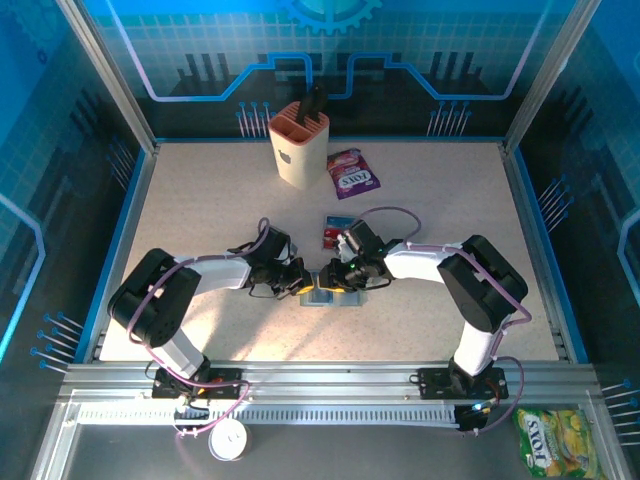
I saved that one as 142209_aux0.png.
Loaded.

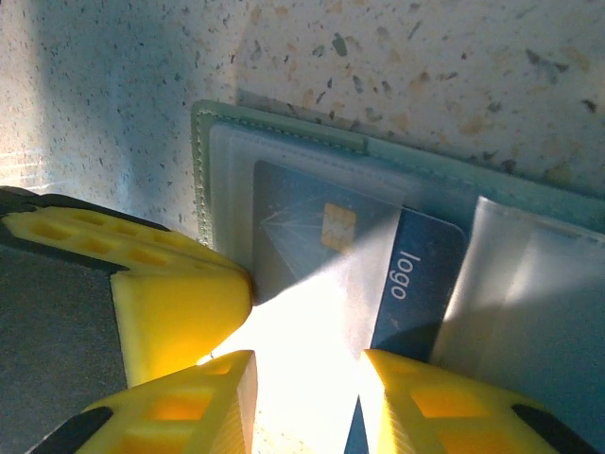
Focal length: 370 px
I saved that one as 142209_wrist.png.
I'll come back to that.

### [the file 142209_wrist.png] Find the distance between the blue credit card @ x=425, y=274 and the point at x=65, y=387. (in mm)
Roughly 84 millimeters in a straight line.

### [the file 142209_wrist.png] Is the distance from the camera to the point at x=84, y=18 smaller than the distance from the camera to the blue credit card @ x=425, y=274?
no

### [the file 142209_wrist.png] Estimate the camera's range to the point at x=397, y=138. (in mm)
Around 78 millimeters.

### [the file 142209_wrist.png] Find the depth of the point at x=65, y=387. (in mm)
83 millimeters, roughly.

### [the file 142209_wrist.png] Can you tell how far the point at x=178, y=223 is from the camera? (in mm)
153 millimeters, roughly.

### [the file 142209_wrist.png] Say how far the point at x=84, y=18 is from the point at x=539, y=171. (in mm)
~182 millimeters

